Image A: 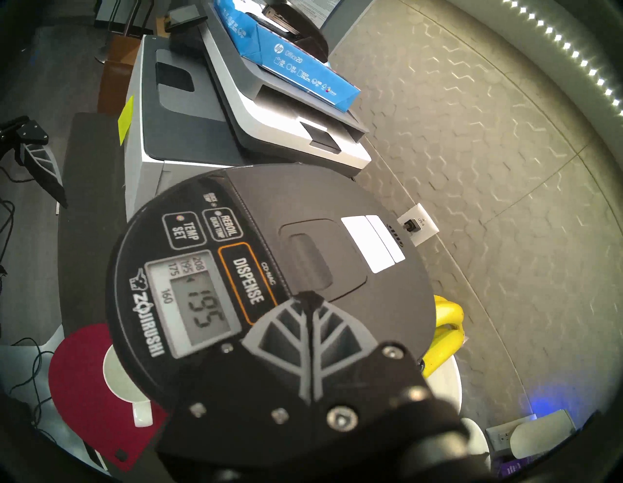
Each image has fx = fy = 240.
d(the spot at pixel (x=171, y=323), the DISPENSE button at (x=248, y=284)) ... 0.04 m
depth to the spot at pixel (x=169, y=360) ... 0.08 m
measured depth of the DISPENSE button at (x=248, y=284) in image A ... 0.12 m
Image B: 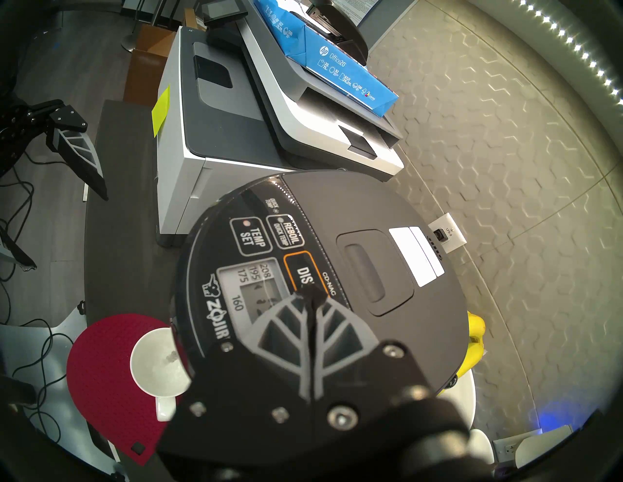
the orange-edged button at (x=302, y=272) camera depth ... 0.13 m
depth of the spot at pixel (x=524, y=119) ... 0.36 m
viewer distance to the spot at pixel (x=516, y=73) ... 0.36 m
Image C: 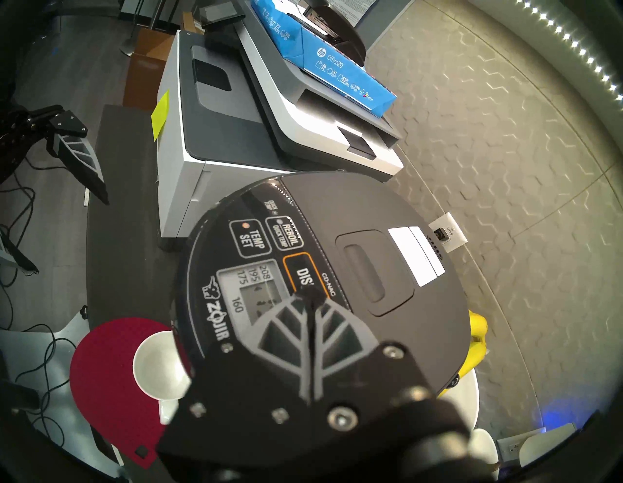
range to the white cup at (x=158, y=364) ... 0.25 m
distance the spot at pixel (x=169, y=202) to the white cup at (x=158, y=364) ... 0.21 m
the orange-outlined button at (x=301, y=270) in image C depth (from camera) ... 0.13 m
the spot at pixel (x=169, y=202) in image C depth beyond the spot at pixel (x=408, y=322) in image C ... 0.17 m
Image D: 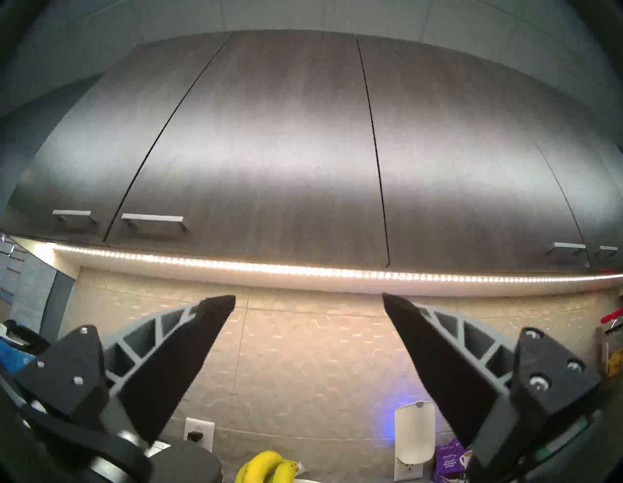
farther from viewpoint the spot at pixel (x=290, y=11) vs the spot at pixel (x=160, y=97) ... the spot at pixel (x=290, y=11)
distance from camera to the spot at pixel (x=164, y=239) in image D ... 0.35 m
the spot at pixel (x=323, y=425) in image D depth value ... 0.51 m
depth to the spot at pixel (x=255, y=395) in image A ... 0.06 m
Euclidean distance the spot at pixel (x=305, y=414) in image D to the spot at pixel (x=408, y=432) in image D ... 0.24 m
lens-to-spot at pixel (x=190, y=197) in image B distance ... 0.32 m
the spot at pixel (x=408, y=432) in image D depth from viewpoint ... 0.44 m
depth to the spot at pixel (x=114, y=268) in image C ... 0.34 m
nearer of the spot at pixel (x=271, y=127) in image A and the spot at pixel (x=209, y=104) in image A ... the spot at pixel (x=271, y=127) in image A
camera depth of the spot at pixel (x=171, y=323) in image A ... 0.09 m
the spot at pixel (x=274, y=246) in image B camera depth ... 0.13 m
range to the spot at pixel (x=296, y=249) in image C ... 0.13 m
